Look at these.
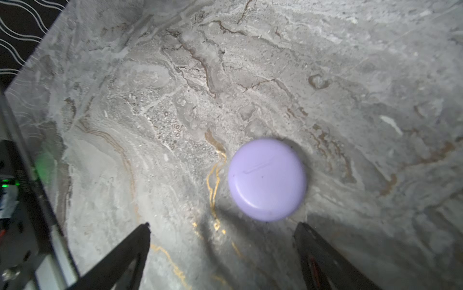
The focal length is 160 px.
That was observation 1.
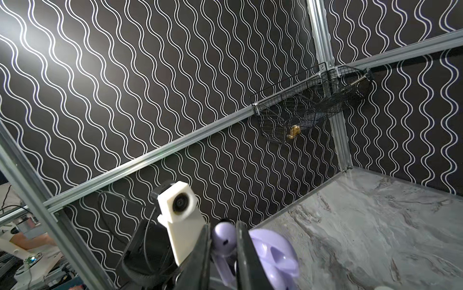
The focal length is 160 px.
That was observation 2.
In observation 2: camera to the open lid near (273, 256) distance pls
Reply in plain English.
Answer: The estimated depth of the open lid near (273, 256) from the camera is 12.2 centimetres.
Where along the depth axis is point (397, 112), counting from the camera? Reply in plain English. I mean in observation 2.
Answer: Looking through the camera, point (397, 112) is about 52.2 centimetres away.
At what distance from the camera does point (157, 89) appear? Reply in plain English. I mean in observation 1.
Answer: Point (157, 89) lies at roughly 17.6 centimetres from the camera.
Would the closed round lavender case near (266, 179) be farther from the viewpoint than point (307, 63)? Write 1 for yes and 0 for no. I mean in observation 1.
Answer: 0
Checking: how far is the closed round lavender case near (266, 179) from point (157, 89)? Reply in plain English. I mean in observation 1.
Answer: As the crow flies, the closed round lavender case near (266, 179) to point (157, 89) is 14.6 centimetres.
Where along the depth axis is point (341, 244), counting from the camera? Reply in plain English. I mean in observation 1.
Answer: The distance from the camera to point (341, 244) is 9.5 centimetres.
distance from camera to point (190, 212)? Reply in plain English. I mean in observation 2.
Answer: From where the picture was taken, point (190, 212) is about 18.0 centimetres away.
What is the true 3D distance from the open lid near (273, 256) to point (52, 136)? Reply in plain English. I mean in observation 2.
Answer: The distance of the open lid near (273, 256) from point (52, 136) is about 58.7 centimetres.
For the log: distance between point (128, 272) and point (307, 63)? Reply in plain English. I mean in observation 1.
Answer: The distance of point (128, 272) from point (307, 63) is about 17.2 centimetres.
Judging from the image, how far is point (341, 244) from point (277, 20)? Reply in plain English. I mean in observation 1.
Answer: Measured in 3D, the distance from point (341, 244) to point (277, 20) is 16.8 centimetres.
